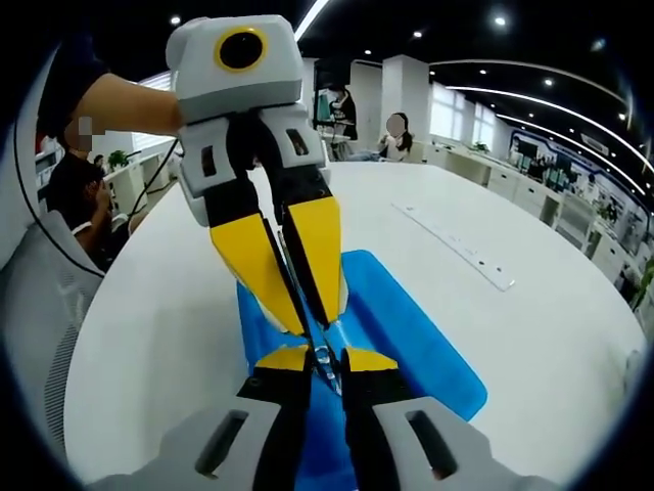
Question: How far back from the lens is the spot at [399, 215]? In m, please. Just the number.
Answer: 0.403

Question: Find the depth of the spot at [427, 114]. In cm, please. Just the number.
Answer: 342.5

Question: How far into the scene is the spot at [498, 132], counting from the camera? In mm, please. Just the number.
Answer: 4074

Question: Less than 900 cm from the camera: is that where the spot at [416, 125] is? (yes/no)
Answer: Yes.

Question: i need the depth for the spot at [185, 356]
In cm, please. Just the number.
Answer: 14.4

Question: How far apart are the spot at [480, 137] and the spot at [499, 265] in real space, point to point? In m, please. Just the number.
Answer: 6.535

